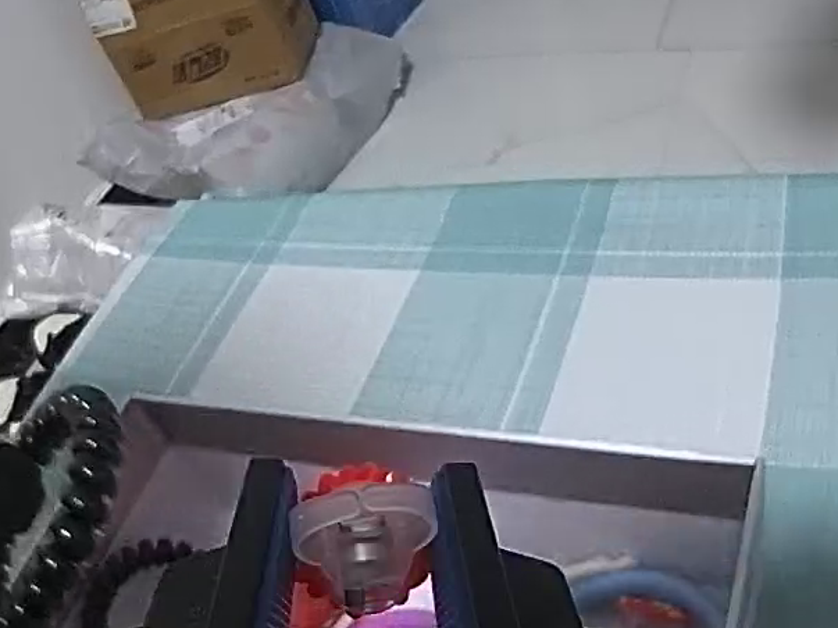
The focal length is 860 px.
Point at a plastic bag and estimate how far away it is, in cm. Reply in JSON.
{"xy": [285, 141], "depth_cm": 110.9}
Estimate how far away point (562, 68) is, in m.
1.191
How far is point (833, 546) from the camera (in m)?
0.195
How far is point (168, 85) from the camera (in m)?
1.182
